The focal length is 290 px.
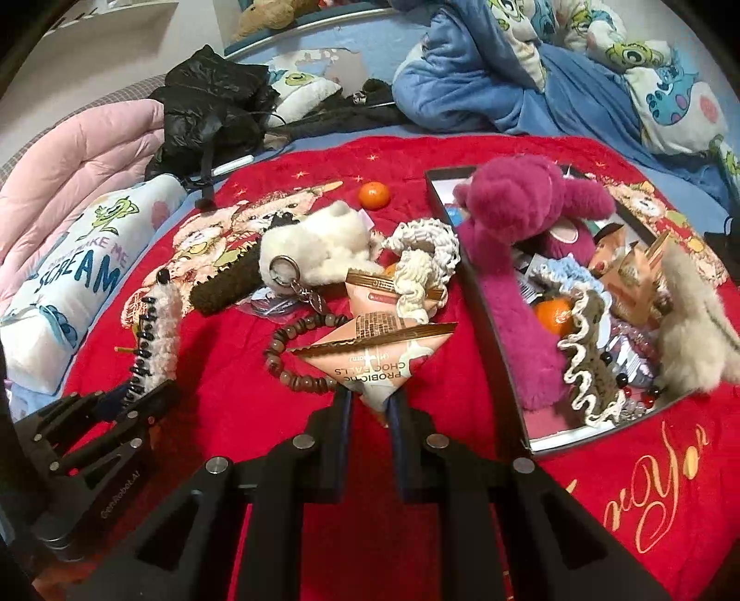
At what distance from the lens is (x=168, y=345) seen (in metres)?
0.15

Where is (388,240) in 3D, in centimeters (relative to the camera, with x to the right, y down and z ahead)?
(1.6, -6.0, 22.9)

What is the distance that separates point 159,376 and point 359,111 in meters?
0.89

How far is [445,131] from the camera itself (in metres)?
0.58

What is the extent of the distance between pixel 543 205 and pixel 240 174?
631mm

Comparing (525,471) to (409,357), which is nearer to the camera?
(525,471)

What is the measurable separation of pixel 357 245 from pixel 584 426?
217 millimetres

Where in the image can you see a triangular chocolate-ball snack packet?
(379, 358)

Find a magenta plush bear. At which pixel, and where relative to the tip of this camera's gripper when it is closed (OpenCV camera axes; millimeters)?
[522,217], offset (73, -83, -12)

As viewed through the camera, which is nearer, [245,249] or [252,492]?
[252,492]

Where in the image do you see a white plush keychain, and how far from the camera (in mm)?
[319, 244], 217 mm

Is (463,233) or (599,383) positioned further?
(463,233)

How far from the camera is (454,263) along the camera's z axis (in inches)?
7.75

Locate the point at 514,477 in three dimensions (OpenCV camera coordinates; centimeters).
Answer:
(4.0, 4.5, 6.2)

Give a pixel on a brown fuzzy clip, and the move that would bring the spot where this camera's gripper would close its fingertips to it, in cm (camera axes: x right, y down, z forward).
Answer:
(227,282), offset (-13.1, -6.5, 10.8)

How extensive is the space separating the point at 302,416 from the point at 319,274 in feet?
0.34

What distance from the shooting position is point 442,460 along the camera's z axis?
0.07 meters

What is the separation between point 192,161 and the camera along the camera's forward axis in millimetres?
641

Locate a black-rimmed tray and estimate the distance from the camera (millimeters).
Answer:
(501, 370), 130 millimeters

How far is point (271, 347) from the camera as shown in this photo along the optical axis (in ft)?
0.64

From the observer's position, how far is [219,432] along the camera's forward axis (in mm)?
160

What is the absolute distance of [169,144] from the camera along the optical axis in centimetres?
57.8

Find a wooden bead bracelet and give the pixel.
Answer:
(296, 351)
